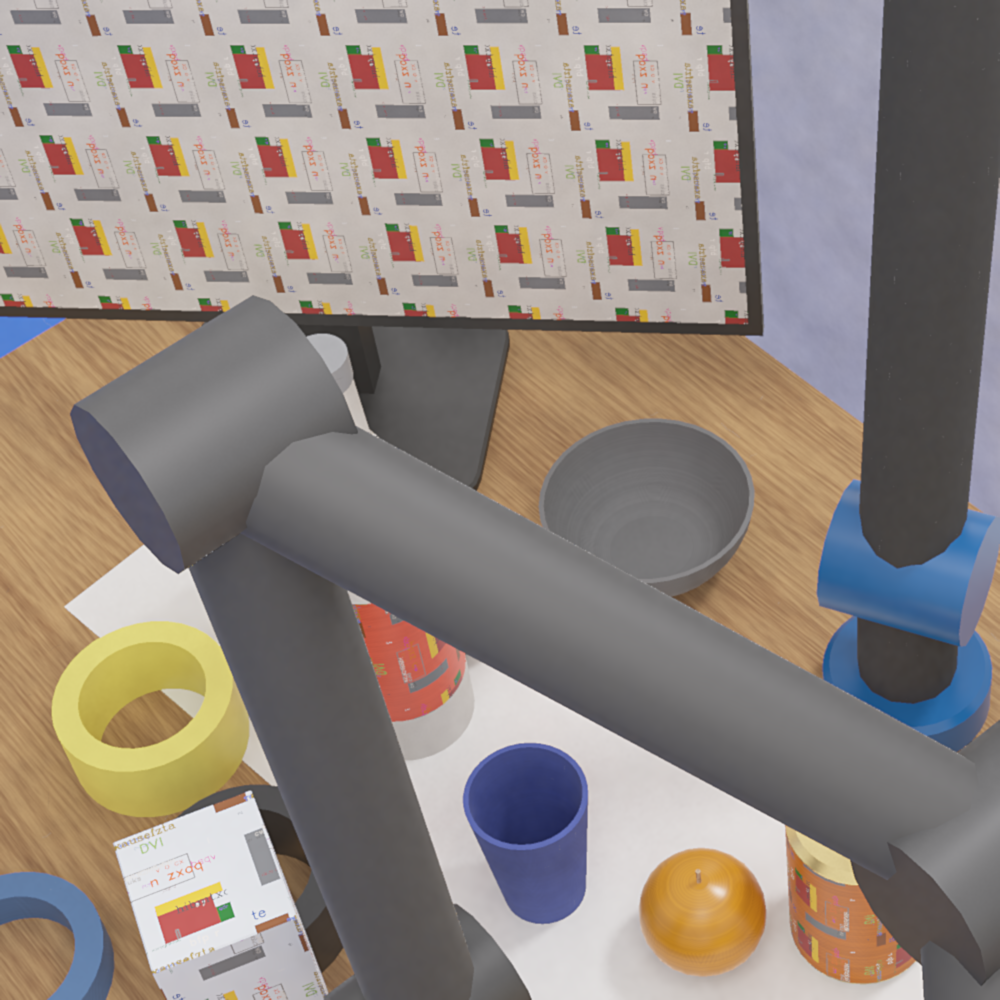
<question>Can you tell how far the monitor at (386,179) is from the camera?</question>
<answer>1.31m.</answer>
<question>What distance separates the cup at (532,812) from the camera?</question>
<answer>1.21m.</answer>
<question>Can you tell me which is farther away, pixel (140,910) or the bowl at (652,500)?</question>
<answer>The bowl at (652,500).</answer>
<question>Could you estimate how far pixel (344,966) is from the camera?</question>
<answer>1.21m.</answer>
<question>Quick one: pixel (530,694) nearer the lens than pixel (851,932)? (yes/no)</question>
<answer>No.</answer>
